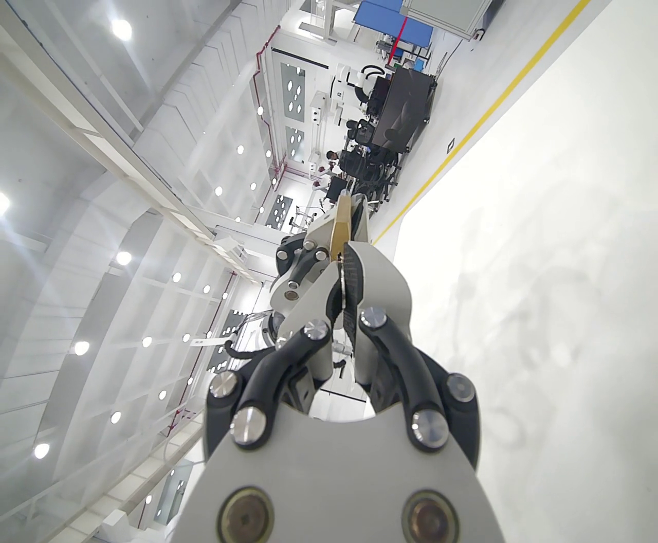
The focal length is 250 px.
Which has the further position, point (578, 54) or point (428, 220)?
point (428, 220)

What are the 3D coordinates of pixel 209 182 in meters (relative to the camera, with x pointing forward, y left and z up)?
(5.224, 2.606, 1.611)

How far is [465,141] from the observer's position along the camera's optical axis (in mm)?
2084

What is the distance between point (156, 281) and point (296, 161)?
5119 millimetres

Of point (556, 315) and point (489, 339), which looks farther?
point (489, 339)

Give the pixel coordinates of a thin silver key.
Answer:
(342, 280)

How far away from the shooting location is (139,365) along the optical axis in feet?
14.201

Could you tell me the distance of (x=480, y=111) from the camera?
1952mm

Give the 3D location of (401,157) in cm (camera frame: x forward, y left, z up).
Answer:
(464.6, -134.9, 189.3)

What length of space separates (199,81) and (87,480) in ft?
23.079

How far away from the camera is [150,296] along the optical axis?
14.074 ft

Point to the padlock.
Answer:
(341, 224)

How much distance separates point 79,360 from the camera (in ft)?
10.004

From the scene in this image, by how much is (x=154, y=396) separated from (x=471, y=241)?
22.321 feet

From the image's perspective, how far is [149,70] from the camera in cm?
348.4

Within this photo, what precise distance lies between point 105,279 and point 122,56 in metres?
3.124

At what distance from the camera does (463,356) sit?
10.96 inches

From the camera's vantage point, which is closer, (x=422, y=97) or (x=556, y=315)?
(x=556, y=315)

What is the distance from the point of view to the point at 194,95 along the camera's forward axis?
4.142 m
